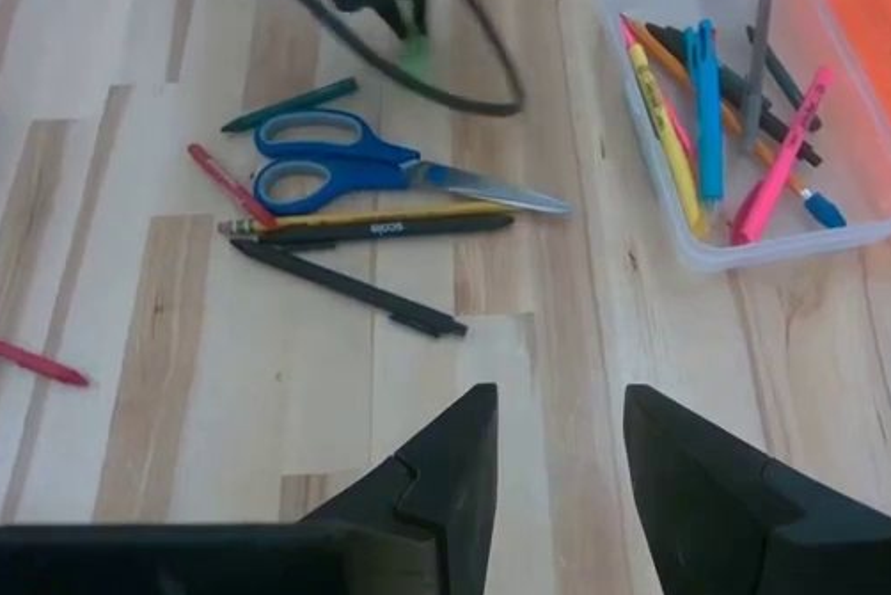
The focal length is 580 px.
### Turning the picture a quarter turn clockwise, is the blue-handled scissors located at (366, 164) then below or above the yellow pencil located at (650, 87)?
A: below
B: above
B

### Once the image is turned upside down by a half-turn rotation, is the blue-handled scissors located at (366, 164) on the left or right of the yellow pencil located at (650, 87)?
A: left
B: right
B

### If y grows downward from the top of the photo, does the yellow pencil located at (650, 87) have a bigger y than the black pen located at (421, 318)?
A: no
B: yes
A

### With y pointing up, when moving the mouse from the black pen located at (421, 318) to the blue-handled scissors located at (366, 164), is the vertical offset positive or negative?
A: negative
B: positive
B

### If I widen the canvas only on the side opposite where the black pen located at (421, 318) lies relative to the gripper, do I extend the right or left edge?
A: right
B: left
A

